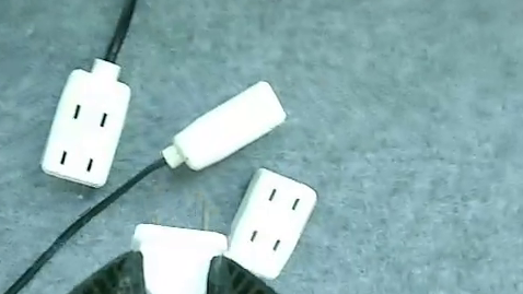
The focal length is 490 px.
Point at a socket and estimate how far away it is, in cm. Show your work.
Pixel: (272, 220)
Edges: (239, 208), (299, 238)
Span in pixels = sqrt((299 - 239)^2 + (238 - 208)^2) = 67 px
True span: about 3.2 cm
Depth = focal length * true span / span in pixels = 490 * 3.2 / 67 = 23.4 cm
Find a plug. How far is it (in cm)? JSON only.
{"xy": [174, 251], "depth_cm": 13.3}
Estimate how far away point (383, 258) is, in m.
0.262
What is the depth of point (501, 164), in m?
0.261
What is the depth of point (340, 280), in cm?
26.1
